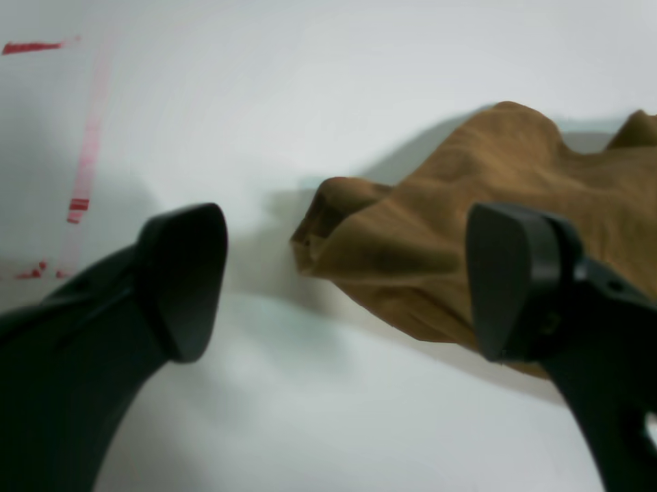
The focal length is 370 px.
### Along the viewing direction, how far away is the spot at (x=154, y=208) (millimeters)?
about 215 mm

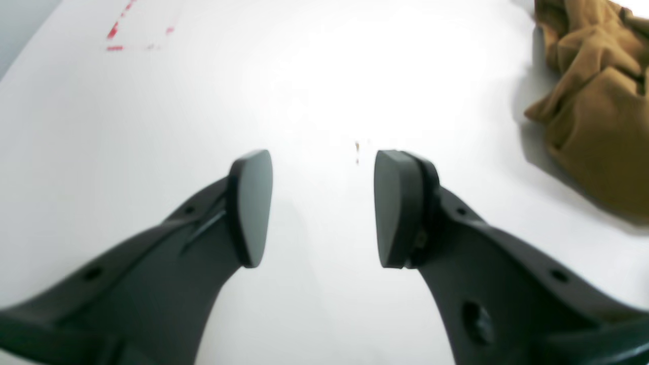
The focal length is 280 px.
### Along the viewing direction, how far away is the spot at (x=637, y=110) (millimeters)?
about 164 mm

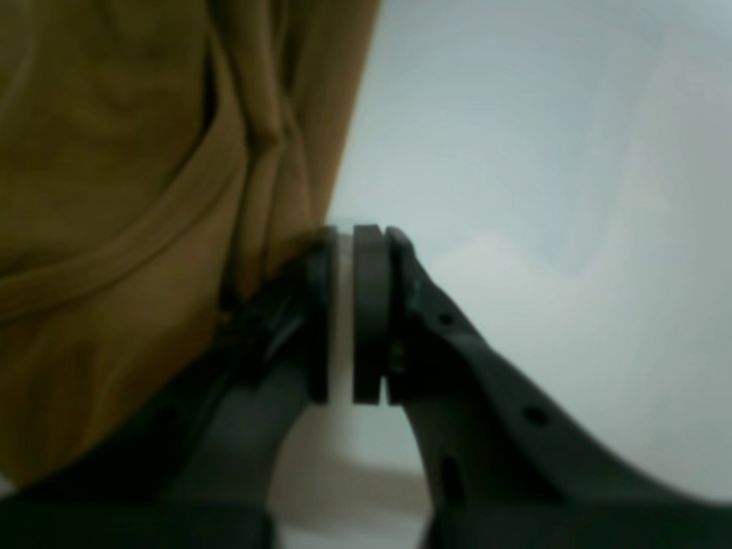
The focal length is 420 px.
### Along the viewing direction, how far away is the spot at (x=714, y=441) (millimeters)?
about 95 mm

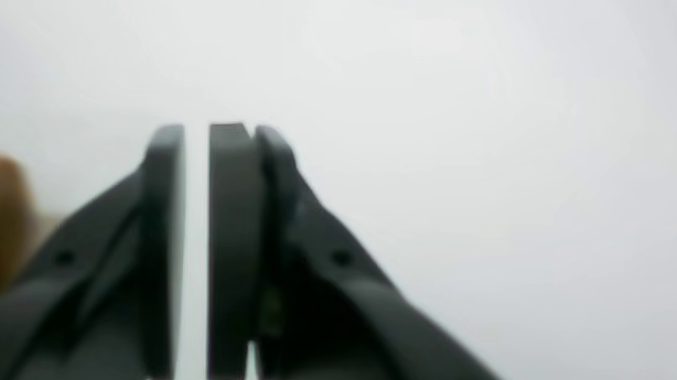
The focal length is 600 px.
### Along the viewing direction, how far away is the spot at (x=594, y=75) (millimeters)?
about 147 mm

